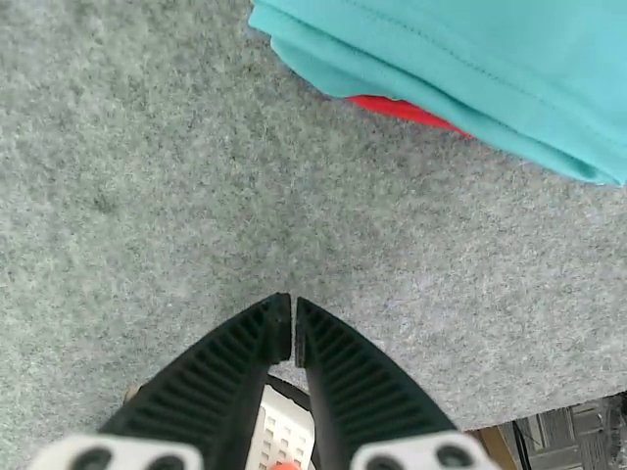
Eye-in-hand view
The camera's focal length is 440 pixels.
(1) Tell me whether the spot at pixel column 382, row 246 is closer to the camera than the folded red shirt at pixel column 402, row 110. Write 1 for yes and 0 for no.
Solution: 0
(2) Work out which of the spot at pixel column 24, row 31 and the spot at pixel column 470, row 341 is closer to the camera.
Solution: the spot at pixel column 24, row 31
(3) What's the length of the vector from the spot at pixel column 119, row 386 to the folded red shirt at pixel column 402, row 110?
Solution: 0.21 metres
